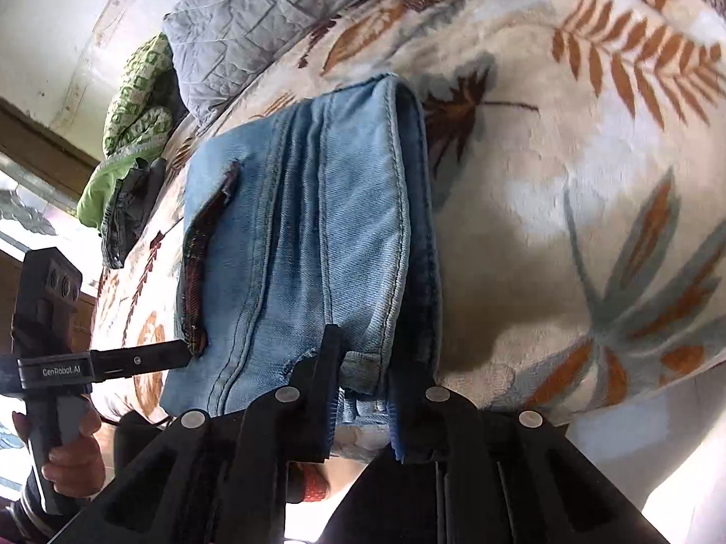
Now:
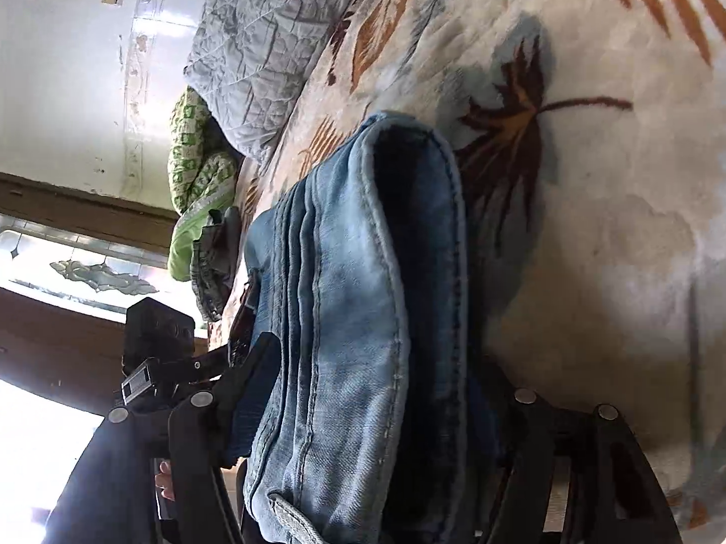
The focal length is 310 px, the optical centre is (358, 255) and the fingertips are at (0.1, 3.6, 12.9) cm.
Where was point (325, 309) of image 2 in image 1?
[331, 188]
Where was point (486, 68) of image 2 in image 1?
[447, 77]
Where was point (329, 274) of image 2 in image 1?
[336, 162]
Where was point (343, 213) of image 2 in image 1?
[357, 120]
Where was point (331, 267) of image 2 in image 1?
[338, 158]
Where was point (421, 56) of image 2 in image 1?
[400, 59]
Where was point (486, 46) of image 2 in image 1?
[451, 64]
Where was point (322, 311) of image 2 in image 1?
[327, 191]
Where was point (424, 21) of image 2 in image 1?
[405, 39]
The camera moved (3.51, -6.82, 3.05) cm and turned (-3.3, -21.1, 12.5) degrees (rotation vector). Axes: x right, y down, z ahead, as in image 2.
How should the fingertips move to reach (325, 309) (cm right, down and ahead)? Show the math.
Match in image 1: (331, 188)
Lens distortion: small
Corrected for the turn = (331, 188) rotated by (3.3, 21.1, -12.5) degrees = (430, 162)
Shift in y = 162 - 309 = -147 px
Pixels from centre = 162 - 255 = -93 px
Depth = (focal length × move down - pixels from centre × move ahead) / shift = (310 × (-6.82) - (-93) × 3.05) / (-147) = (-2114.2 - (-283.65)) / (-147) = -1830.55 / (-147) = 12.5 cm
Right of the camera = (x - centre x) × depth / focal length = (325 - 358) × 12.5 / 310 = -1.3 cm
Down from the camera = (y - centre y) × depth / focal length = (309 - 255) × 12.5 / 310 = 2.2 cm
Offset = (right, down, depth) - fingertips = (-1.3, 2.2, 12.5) - (0.1, 3.6, 12.9) = (-1.4, -1.4, -0.4) cm
Between the fingers? maybe
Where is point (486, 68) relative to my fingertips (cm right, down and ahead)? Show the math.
Match in image 1: (447, 77)
Lens distortion: too large to triangulate
Depth ≈ 13.1 cm
Right of the camera ≈ 6.8 cm
Down from the camera ≈ -9.9 cm
Offset = (right, down, depth) - fingertips = (6.8, -9.9, 13.1) - (0.1, 3.6, 12.9) = (6.7, -13.5, 0.2) cm
Between the fingers? no
